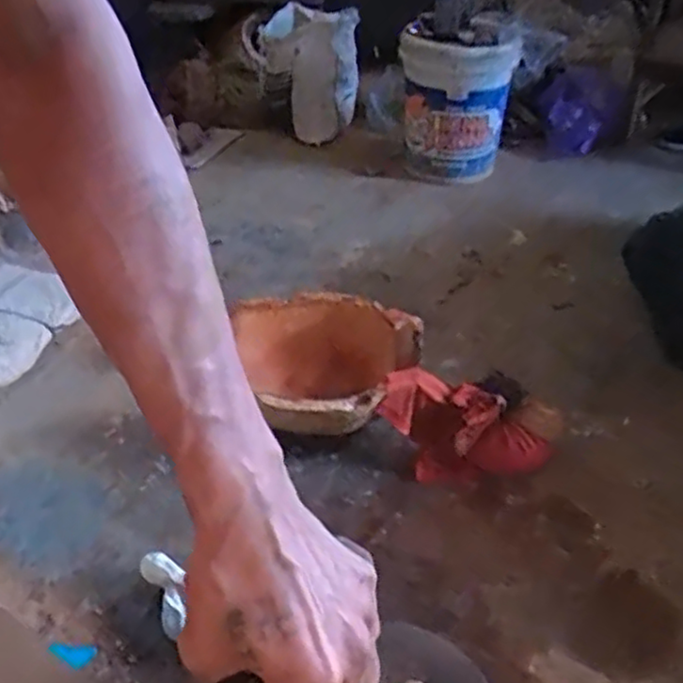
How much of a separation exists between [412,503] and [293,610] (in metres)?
0.751

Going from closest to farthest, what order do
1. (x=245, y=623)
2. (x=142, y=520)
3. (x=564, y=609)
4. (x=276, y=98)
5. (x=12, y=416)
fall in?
(x=245, y=623)
(x=564, y=609)
(x=142, y=520)
(x=12, y=416)
(x=276, y=98)

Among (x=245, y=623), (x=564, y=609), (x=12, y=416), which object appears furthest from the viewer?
(x=12, y=416)

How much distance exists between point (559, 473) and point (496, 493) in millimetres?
99

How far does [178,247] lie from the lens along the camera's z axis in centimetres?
33.6

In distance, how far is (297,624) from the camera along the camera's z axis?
1.006 feet

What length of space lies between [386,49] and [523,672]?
1.860 m

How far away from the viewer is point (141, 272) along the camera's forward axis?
317mm

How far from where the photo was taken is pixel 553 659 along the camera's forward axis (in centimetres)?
84.7

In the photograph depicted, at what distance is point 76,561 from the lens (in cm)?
95.7

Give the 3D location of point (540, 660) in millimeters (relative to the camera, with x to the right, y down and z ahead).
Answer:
(243, 390, 837)

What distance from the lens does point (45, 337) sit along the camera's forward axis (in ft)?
4.195

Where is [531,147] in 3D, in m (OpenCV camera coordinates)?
(0.504, -0.517, 1.823)

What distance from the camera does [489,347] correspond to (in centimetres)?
147.7

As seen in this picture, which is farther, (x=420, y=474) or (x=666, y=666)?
(x=420, y=474)

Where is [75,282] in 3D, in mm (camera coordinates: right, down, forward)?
(-128, -28, 331)

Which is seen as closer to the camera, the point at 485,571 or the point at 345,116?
the point at 485,571

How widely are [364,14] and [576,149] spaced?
1.012 m

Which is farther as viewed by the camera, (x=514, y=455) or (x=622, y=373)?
(x=622, y=373)

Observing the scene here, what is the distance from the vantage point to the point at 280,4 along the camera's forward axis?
212.8cm

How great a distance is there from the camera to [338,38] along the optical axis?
6.698 feet

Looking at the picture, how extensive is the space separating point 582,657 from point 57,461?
2.657 ft

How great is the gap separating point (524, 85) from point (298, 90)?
0.632m
